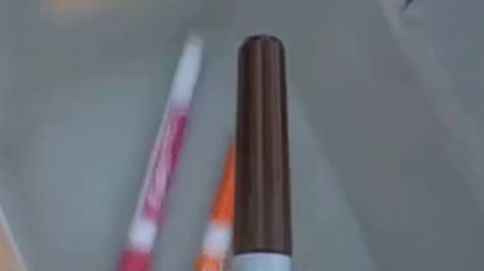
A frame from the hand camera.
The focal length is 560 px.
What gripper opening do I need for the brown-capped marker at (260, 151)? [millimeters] 11mm, roughly.
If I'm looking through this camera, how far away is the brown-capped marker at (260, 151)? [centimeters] The camera is 11.1cm from the brown-capped marker at (260, 151).
